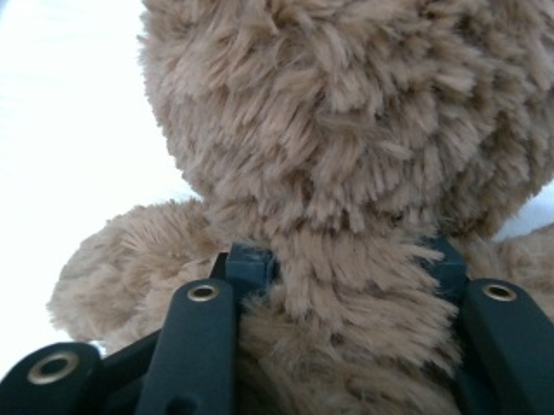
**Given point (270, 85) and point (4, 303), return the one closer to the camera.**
Point (270, 85).

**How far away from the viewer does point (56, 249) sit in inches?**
9.2 inches.

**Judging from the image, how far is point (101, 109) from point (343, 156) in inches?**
9.4 inches.

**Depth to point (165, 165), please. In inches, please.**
9.1 inches.

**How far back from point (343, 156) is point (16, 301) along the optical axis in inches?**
6.3 inches.

